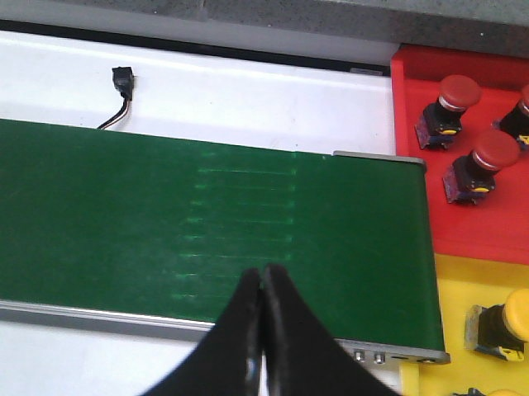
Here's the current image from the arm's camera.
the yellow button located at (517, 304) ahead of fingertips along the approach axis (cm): 13.7
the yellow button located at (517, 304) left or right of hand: right
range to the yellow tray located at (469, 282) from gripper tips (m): 0.305
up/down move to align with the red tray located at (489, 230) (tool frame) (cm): 10.1 down
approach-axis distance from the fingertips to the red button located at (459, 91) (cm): 28.2
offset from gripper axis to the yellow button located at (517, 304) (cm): 16.9 right; 10.1 down
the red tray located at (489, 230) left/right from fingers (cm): 20.9 right
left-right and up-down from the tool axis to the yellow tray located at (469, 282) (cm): 17.6 right; 13.2 down
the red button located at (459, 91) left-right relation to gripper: right
